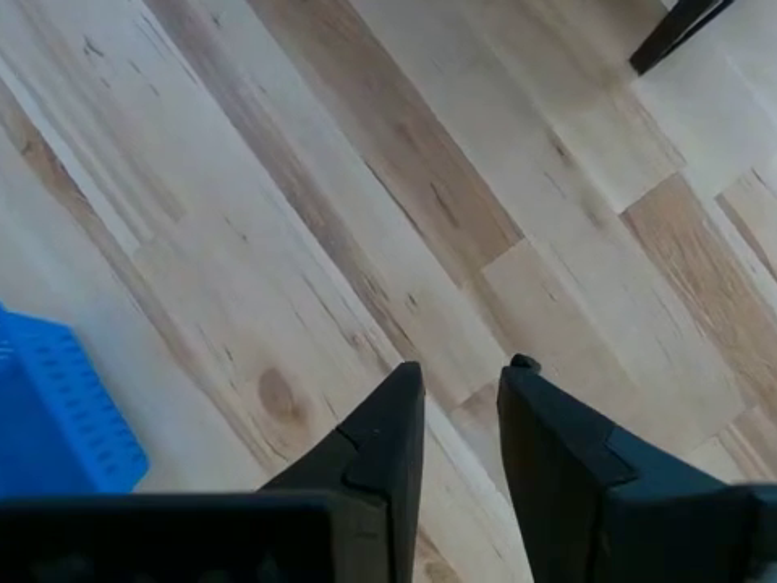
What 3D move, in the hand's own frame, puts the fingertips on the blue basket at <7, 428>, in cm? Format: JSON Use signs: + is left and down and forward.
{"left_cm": 22.9, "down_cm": 10.9, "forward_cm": 13.7}
